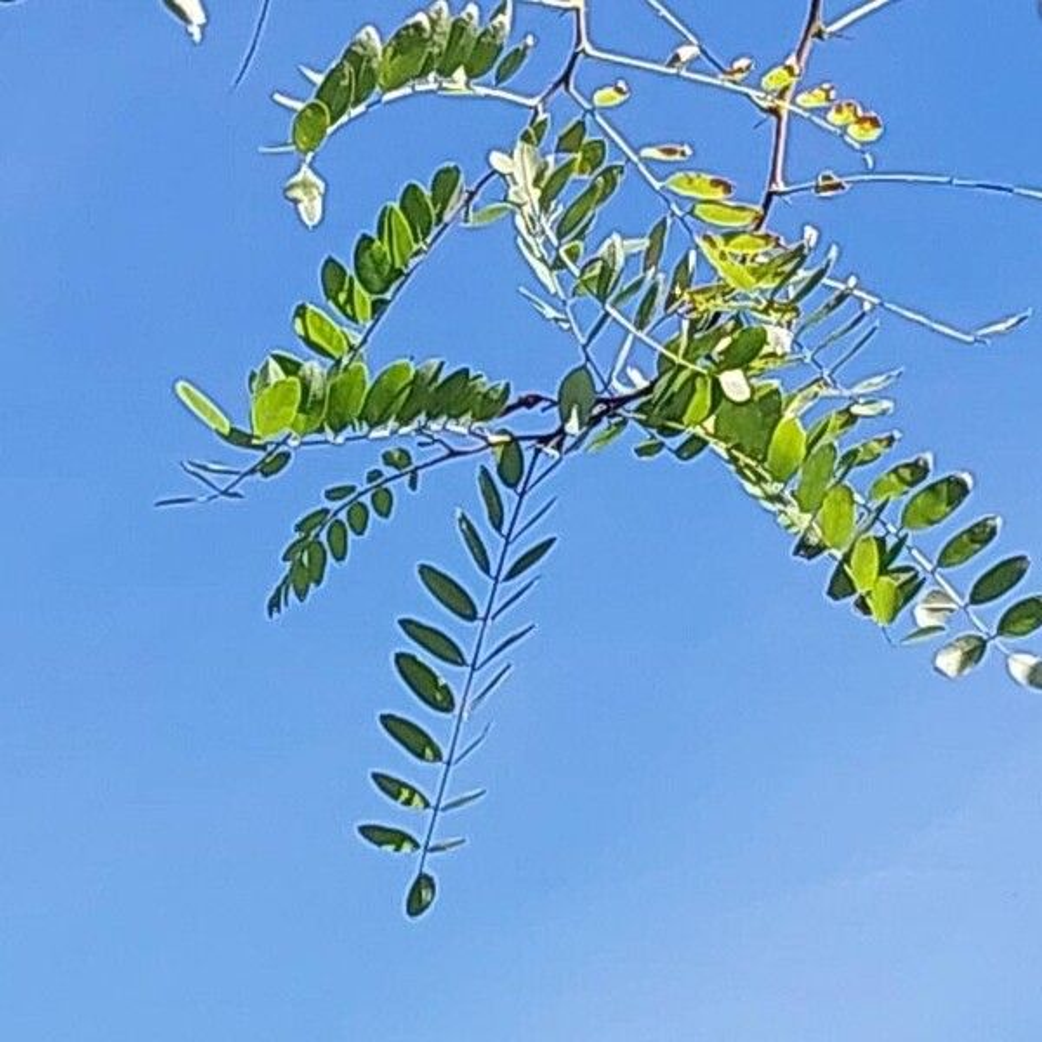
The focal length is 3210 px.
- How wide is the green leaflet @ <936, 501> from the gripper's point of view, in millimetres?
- 15 millimetres.
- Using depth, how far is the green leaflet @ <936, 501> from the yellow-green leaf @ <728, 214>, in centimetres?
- 15.4 centimetres.
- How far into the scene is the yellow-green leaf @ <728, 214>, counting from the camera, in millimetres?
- 1380 millimetres.
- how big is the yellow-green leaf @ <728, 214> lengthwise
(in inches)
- 1.1 inches.
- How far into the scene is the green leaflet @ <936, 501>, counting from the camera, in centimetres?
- 134.3 centimetres.
